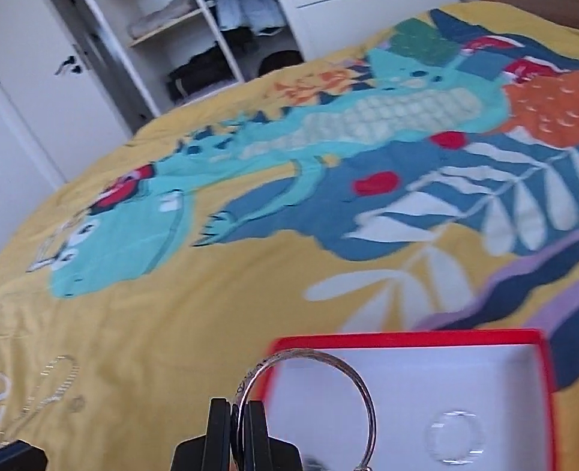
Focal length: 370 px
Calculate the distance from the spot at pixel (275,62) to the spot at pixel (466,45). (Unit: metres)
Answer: I get 1.298 metres.
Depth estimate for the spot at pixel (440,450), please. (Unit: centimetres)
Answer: Roughly 20.2 centimetres.
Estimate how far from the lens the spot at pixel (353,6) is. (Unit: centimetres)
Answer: The camera is 126.2 centimetres from the spot at pixel (353,6).
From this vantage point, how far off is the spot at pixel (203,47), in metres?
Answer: Approximately 1.613 metres.
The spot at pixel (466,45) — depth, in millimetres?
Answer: Estimated at 674 millimetres.
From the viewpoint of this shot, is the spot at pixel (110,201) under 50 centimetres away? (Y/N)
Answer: N
